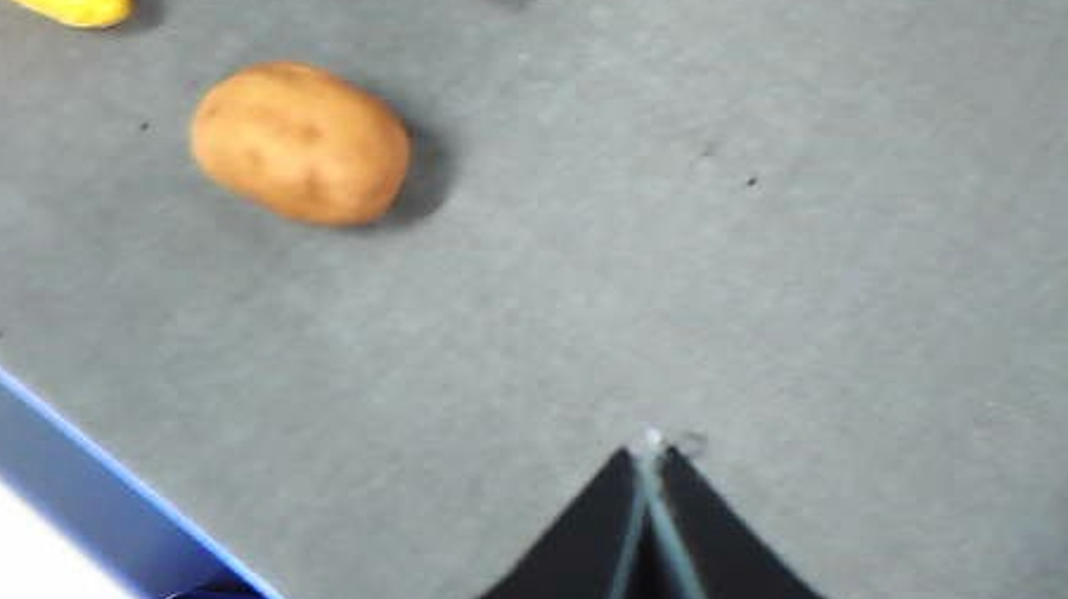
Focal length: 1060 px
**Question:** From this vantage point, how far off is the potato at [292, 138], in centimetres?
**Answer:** The depth is 42.7 centimetres.

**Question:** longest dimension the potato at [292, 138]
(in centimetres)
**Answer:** That's around 8.5 centimetres.

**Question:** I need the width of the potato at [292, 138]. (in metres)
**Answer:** I'd estimate 0.061 metres.

